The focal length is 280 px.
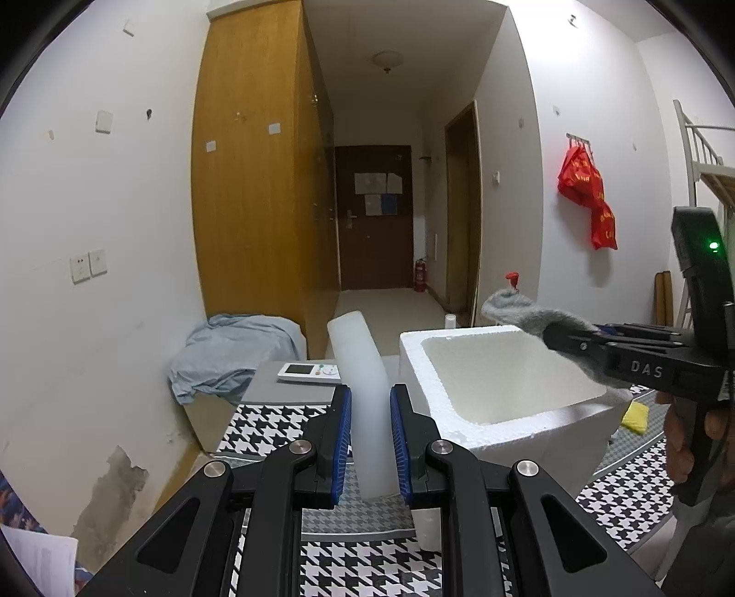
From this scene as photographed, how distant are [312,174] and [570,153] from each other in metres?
1.641

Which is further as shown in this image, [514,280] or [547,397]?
[514,280]

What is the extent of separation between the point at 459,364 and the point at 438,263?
3127 mm

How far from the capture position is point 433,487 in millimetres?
66

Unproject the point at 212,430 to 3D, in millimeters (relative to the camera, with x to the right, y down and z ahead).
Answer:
(-721, 510, 1081)

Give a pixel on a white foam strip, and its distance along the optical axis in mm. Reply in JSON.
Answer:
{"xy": [365, 391], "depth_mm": 125}

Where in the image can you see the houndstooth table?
[368,570]

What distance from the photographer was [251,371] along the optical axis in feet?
3.325

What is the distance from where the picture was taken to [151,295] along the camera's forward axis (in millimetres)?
935

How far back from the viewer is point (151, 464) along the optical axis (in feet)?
2.558

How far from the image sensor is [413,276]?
157.49 inches

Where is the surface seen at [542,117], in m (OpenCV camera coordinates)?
(0.922, -1.080, 1.008)

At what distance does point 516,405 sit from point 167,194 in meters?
1.484

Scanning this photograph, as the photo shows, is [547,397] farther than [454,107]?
No

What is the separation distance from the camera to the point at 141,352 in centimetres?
85.2

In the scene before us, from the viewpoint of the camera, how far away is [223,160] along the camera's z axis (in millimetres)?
1143

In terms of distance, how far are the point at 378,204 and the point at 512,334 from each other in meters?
3.695

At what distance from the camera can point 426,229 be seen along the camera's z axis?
3.655 m
